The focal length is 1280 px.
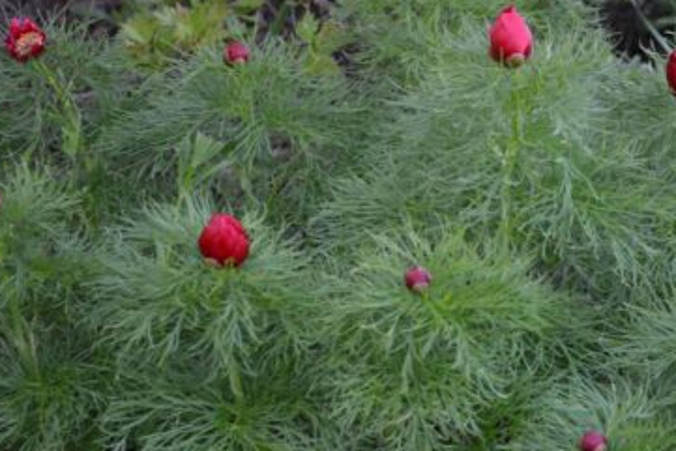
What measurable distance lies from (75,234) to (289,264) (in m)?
0.46

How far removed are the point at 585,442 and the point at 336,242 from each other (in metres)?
0.51

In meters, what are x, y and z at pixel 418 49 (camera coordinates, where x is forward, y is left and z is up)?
(2.17, -0.14, 0.30)

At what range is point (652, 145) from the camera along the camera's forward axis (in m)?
1.97

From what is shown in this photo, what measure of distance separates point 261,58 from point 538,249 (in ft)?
1.92

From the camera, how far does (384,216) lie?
195cm

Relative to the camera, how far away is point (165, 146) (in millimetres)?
2134

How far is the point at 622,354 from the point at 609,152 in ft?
0.98

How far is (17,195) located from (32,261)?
100mm

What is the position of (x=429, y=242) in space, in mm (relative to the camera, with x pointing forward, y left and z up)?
(1838, -132, -24)

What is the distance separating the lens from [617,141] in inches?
75.4

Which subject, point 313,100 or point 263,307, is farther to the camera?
point 313,100

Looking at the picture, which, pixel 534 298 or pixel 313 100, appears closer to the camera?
pixel 534 298

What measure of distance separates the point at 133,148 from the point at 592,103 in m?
0.79

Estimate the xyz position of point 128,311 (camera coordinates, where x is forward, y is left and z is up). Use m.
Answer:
(1.76, 0.28, -0.12)

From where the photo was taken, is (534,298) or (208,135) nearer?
(534,298)

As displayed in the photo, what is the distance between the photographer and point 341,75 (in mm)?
2268

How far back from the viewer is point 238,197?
225cm

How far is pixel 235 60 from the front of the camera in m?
2.08

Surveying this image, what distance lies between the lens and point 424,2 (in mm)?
2211

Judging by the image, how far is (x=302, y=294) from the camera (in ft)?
5.84
